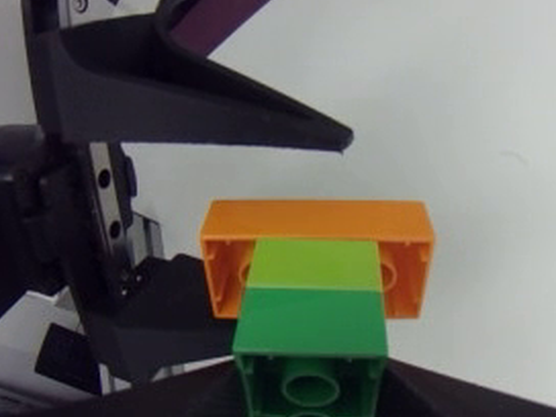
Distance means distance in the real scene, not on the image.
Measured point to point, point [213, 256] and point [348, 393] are 2.3 inches apart.
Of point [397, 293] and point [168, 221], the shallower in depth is point [397, 293].
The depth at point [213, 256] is 5.4 inches.
